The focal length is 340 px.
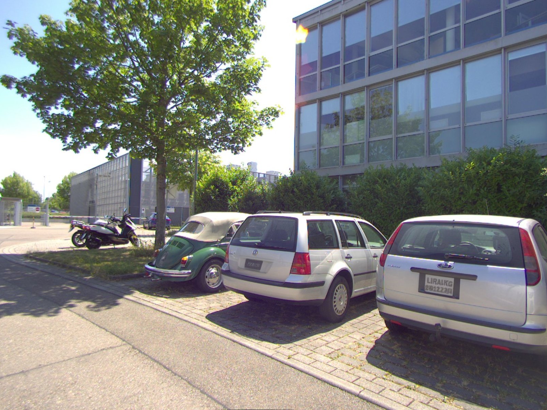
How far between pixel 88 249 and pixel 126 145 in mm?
3815

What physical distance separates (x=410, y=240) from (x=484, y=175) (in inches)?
202

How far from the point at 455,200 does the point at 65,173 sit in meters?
86.7

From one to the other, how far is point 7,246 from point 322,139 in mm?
13209

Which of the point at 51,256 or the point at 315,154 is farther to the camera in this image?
the point at 315,154

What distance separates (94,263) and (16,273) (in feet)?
5.17

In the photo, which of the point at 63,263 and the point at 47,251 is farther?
the point at 47,251

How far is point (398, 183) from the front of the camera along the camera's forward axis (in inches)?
400

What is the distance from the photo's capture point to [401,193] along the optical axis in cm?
1010

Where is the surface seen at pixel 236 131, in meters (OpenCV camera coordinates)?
(-1.18, -2.24, 10.66)

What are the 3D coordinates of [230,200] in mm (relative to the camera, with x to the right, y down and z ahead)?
(-1710, -176, 13322)

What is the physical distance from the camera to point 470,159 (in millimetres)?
8614

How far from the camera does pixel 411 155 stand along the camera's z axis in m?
13.4

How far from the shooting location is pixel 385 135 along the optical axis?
14107 mm

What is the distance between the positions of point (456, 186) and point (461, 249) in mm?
5372

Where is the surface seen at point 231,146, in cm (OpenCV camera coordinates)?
(-140, -188, 1122)

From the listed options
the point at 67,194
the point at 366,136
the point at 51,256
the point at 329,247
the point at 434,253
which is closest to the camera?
the point at 434,253

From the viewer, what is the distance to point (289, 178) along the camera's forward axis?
1247 centimetres

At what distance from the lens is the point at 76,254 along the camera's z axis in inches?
352

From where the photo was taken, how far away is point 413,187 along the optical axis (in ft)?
32.6

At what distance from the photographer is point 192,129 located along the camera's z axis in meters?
11.9

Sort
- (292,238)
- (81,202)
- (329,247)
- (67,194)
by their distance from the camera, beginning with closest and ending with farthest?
1. (292,238)
2. (329,247)
3. (81,202)
4. (67,194)

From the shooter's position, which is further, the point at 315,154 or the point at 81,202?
the point at 81,202
